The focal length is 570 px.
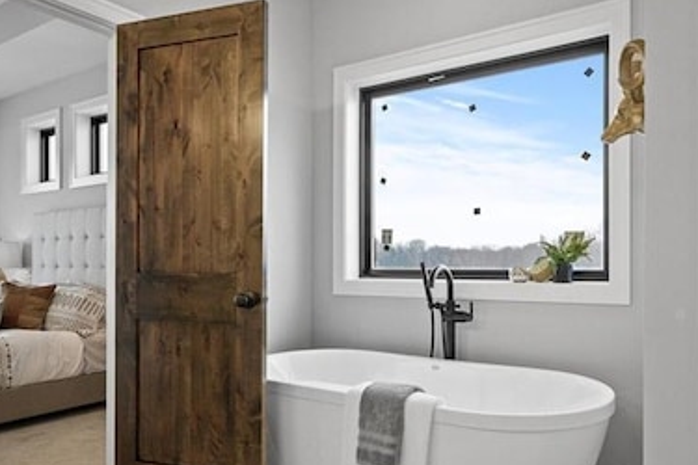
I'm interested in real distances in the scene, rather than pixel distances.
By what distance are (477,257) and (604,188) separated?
2.56 feet

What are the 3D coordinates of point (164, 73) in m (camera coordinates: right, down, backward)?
(-0.77, -0.68, -2.57)

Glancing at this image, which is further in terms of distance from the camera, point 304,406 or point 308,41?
point 308,41

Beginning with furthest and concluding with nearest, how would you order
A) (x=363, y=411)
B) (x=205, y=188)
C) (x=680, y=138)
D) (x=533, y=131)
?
(x=533, y=131) → (x=205, y=188) → (x=363, y=411) → (x=680, y=138)

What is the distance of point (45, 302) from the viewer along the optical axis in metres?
4.59

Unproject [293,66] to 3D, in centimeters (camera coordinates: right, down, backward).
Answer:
(-32, -100, -353)

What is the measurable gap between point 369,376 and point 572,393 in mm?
1082

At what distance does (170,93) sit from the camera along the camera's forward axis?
255cm

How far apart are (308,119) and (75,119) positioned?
2.81 m

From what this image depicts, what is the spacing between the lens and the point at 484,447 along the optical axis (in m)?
1.84

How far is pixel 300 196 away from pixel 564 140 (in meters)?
1.57

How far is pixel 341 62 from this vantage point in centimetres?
355

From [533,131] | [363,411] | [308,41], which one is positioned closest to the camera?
[363,411]

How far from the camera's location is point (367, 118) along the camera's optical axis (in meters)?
3.64

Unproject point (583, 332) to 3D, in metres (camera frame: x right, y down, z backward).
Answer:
(1.12, 0.47, -2.58)

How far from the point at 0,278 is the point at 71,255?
0.64m

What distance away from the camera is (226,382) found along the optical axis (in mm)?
2344

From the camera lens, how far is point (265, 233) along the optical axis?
2.30m

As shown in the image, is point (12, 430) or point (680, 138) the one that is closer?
point (680, 138)

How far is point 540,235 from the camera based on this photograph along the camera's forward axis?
2.97m

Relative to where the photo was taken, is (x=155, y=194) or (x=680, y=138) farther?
(x=155, y=194)

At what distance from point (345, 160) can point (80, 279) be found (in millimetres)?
2920

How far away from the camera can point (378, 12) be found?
340 centimetres
